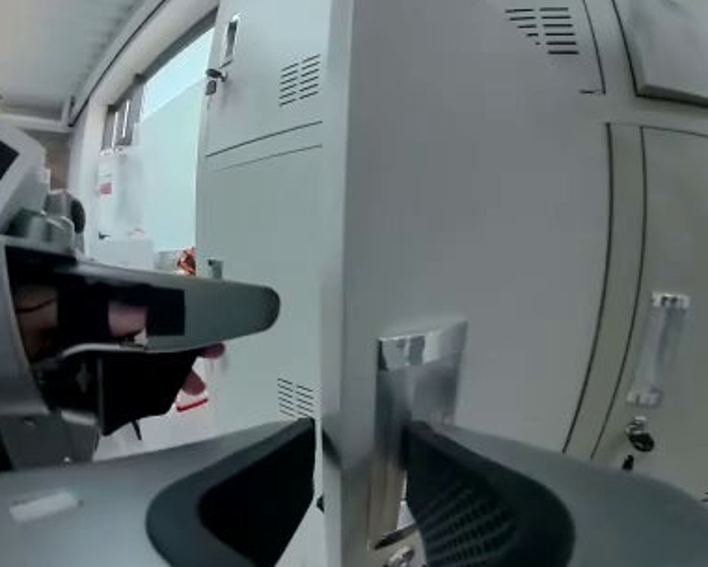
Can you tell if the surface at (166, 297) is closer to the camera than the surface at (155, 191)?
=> yep
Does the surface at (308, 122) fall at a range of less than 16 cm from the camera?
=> nope
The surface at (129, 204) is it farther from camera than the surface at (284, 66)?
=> yep
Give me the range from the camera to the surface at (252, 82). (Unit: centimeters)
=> roughly 36.1 cm
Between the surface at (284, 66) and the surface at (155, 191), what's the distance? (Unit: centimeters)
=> roughly 227.9 cm
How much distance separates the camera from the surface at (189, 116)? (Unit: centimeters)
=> roughly 167.0 cm
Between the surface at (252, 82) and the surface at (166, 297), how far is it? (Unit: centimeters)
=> roughly 40.9 cm
